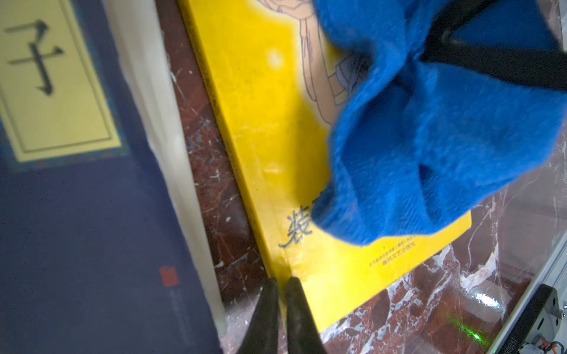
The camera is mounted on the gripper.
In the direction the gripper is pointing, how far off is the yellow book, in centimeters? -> 3.1 cm
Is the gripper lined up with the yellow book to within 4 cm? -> no
